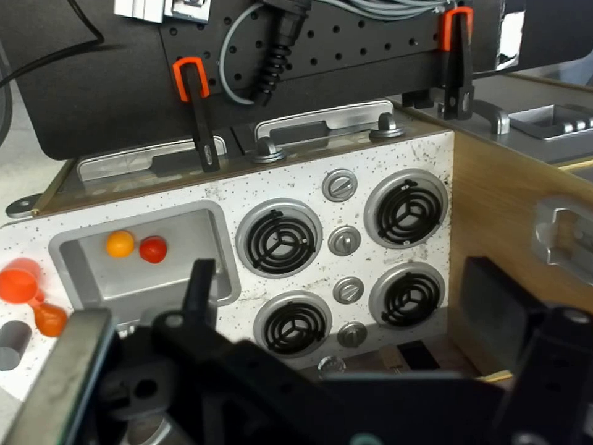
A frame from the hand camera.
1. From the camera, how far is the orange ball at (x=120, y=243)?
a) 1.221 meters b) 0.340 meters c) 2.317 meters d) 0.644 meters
d
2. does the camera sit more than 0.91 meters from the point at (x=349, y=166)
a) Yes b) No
b
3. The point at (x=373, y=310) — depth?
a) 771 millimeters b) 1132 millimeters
a
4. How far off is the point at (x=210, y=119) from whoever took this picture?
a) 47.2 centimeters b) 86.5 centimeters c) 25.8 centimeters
a
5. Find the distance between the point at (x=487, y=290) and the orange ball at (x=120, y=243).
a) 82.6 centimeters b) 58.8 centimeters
b
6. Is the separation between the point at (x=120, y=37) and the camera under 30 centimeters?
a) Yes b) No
b
